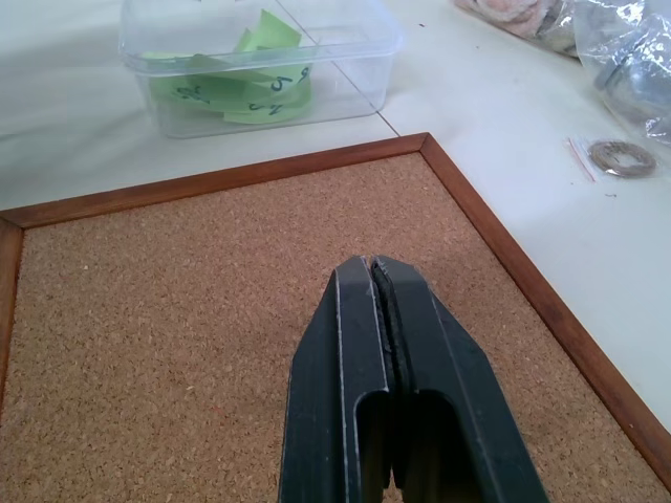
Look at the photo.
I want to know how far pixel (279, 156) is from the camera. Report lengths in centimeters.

30.5 centimeters

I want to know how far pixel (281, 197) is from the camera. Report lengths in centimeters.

27.4 centimeters

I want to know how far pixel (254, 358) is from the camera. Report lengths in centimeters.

20.1 centimeters

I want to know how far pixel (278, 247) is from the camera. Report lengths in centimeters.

24.7 centimeters

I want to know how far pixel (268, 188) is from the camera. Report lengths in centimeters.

27.9 centimeters

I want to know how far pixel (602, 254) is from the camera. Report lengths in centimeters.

26.1 centimeters

